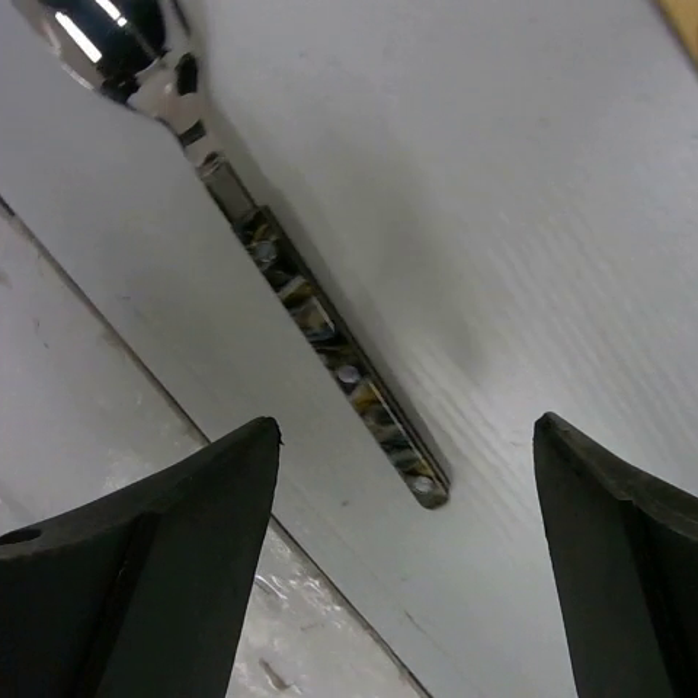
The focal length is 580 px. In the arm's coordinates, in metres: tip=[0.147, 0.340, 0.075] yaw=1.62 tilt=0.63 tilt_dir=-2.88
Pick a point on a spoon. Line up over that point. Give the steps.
Spoon: at (128, 50)
Going straight down, the gripper lands at: (429, 375)
Offset right in the picture ≈ -0.079 m
Offset up in the picture ≈ 0.099 m
Picture right, in the arm's axes = (cos(yaw), sin(yaw)) = (cos(1.62), sin(1.62)) = (-0.049, 0.999)
Picture up, in the arm's axes = (-sin(yaw), cos(yaw)) = (-0.999, -0.049)
Move = offset right × picture right + offset up × picture up = -0.079 × (-0.049, 0.999) + 0.099 × (-0.999, -0.049) = (-0.095, -0.084) m
Target = tip + move = (0.147, 0.340) + (-0.095, -0.084) = (0.052, 0.256) m
Distance to move = √((-0.095)² + (-0.084)²) = 0.127 m
Lined up to begin with (within 0.02 m)? 0.127 ≥ 0.02, so no
